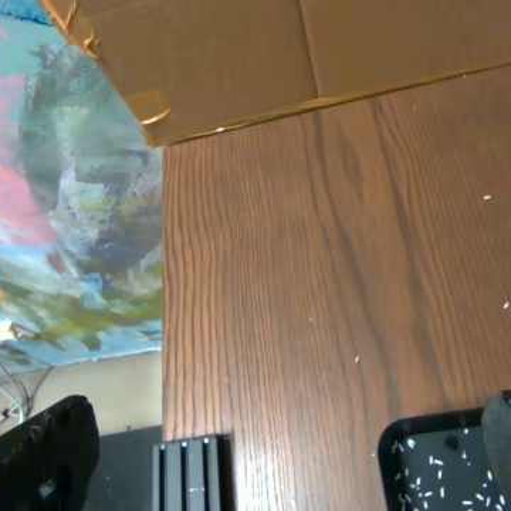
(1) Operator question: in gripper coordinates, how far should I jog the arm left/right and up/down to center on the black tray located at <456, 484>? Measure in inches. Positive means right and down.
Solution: [5.3, 9.7]
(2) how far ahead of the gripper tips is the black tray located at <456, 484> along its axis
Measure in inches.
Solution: 6.8
